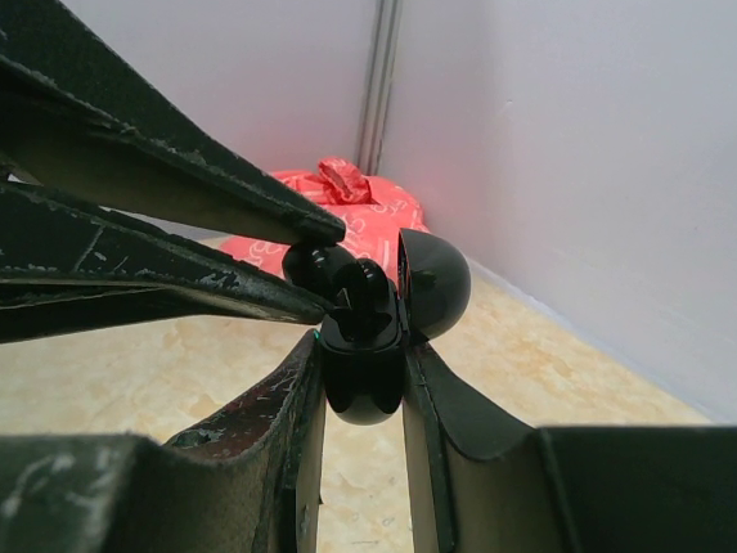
Checking pixel (53, 524) against pixel (614, 161), the farther from the camera turns out to be pixel (614, 161).
As far as I can tell, pixel (225, 136) is 770 mm from the camera.
For pixel (340, 392) versus pixel (254, 434), closer to the camera is pixel (254, 434).
The z-distance from the camera to pixel (131, 148) is 84 mm.
